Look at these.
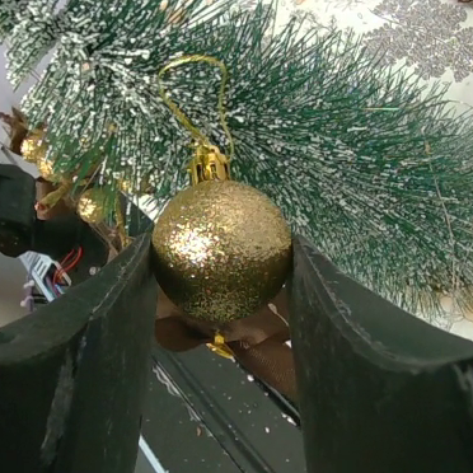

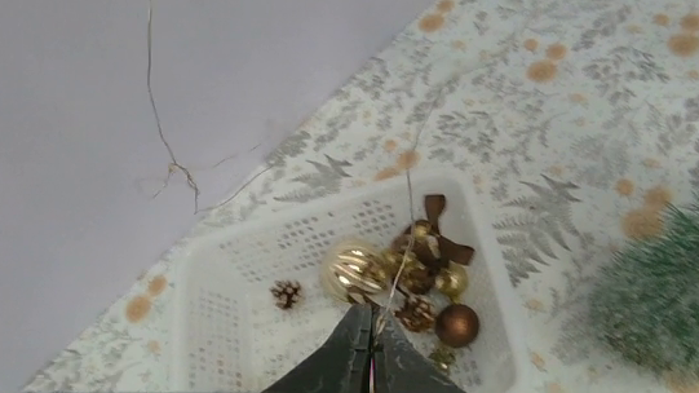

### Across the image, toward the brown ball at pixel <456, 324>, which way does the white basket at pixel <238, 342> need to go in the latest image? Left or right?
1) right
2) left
1

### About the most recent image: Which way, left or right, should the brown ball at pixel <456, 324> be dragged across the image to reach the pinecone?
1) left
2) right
1

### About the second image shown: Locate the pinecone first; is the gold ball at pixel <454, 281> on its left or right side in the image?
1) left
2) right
2

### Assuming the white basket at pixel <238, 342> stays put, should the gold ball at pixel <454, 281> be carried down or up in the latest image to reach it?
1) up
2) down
2

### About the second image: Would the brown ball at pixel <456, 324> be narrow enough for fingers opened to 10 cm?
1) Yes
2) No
1

